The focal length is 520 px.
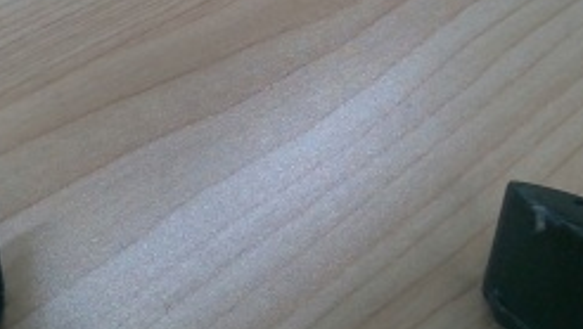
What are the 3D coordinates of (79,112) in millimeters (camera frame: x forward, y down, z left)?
(139, -15, 59)

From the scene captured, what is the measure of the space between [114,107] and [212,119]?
0.028 metres

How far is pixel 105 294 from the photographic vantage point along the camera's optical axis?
0.395 feet

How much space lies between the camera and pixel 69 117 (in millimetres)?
138

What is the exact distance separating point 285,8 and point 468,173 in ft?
0.235

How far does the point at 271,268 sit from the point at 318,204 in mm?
22

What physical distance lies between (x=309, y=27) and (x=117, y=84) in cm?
5.9

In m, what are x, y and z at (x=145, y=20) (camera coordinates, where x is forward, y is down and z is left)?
(0.154, -0.043, 0.044)

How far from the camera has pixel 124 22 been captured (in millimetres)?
152

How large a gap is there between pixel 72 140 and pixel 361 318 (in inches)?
3.52

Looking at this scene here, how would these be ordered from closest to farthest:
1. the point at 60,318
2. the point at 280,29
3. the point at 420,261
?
the point at 60,318, the point at 420,261, the point at 280,29

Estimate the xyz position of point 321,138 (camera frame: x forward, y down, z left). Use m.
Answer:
(0.146, -0.007, -0.007)

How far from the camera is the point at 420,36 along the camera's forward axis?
164 millimetres

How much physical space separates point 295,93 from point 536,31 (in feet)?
0.253

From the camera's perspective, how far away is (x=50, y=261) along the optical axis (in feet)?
0.398

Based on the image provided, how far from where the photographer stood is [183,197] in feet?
0.438

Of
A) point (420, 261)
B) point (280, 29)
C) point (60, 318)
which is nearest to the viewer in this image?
point (60, 318)

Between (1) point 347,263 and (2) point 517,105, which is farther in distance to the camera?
(2) point 517,105

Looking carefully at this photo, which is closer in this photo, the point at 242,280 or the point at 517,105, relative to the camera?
the point at 242,280

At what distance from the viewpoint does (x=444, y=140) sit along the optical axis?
0.151 metres

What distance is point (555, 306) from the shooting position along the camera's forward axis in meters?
0.089

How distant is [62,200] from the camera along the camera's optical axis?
5.05 inches

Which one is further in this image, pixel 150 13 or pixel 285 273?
pixel 150 13
